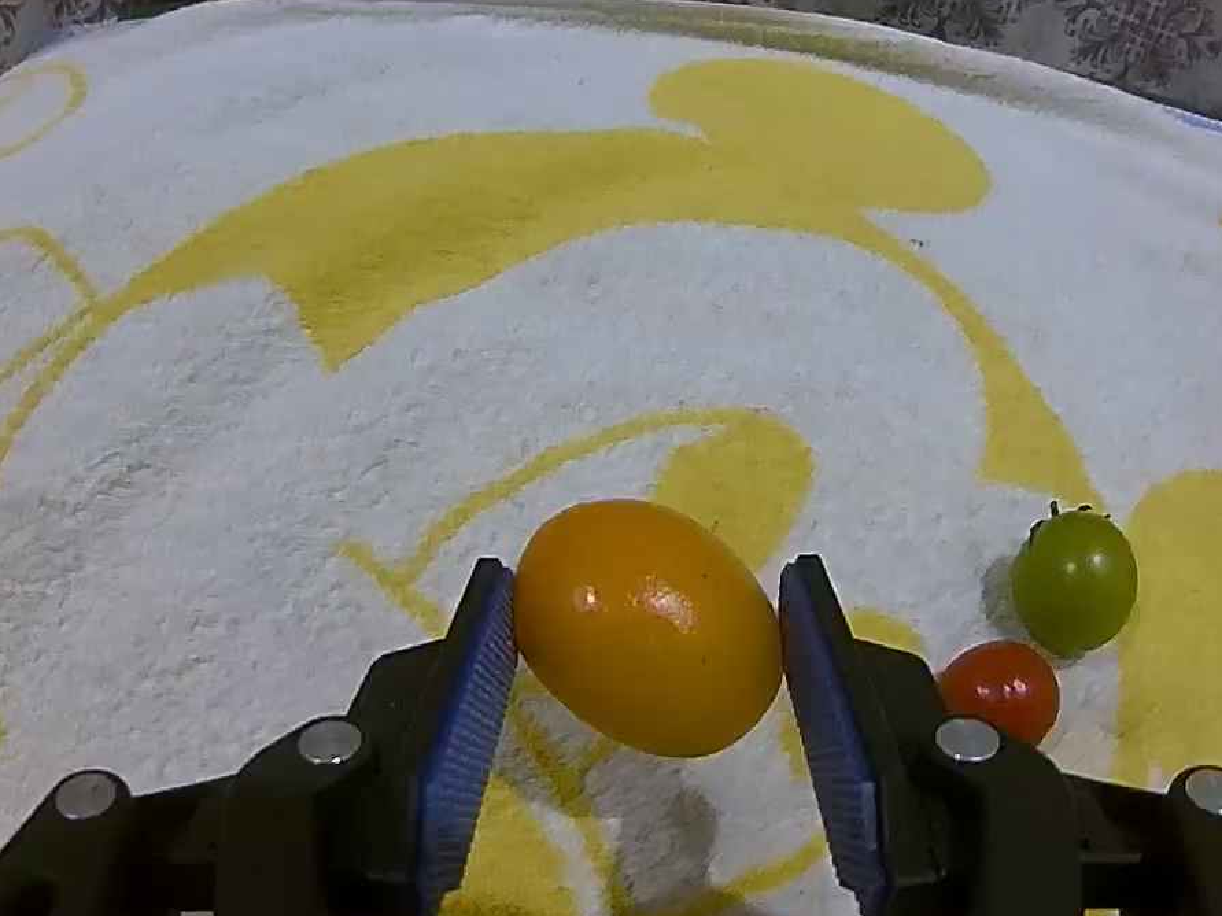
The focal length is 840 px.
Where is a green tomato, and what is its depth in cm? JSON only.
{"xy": [1071, 583], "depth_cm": 17.6}
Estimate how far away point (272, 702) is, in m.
0.152
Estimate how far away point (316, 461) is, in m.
0.196
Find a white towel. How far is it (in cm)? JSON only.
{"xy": [248, 317], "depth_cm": 22.0}
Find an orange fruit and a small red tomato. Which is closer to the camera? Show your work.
Orange fruit: pixel (645, 625), depth: about 11.3 cm
Small red tomato: pixel (1003, 682), depth: about 15.9 cm
Comparison: 11.3 < 15.9
Answer: orange fruit
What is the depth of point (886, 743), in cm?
7.8
